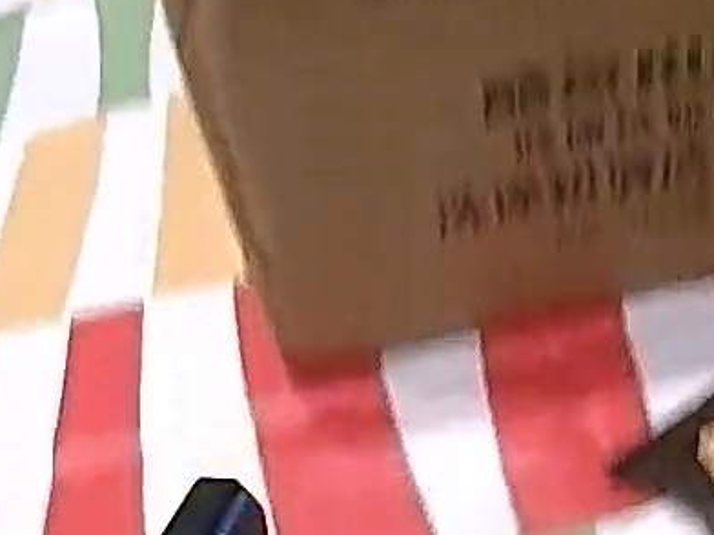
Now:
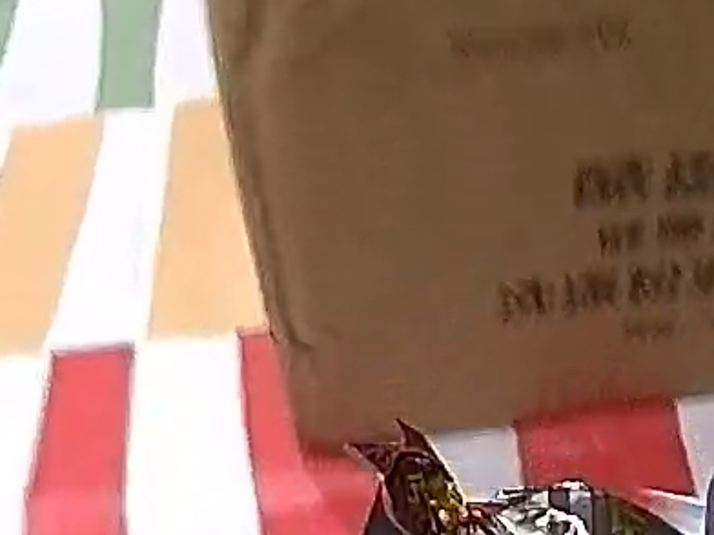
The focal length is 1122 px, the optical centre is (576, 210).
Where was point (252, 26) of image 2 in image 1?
out of view
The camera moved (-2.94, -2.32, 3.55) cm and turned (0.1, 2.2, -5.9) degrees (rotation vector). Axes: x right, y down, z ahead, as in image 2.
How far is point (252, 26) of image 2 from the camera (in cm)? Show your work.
Same point in image 1: out of view, so can't triangulate
Depth by eye: about 18.9 cm
